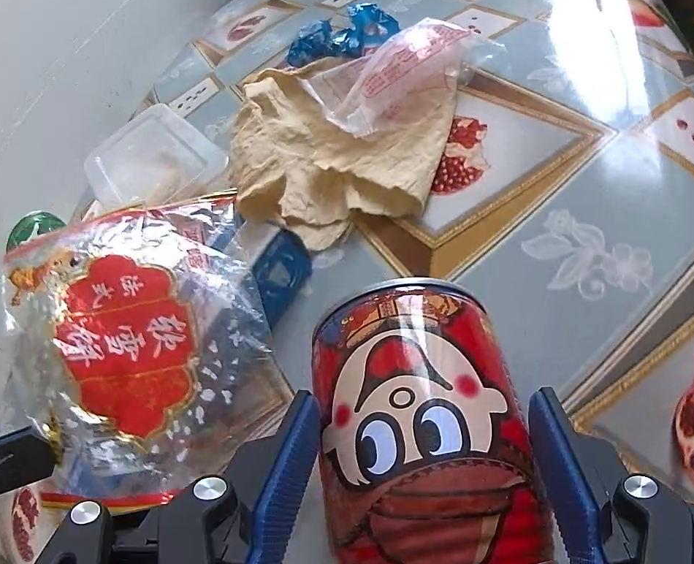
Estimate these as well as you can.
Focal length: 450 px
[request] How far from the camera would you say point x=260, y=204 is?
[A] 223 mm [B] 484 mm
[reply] [A]
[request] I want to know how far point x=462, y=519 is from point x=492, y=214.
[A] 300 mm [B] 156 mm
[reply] [B]
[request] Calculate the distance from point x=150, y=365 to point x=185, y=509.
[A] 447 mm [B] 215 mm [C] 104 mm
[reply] [C]
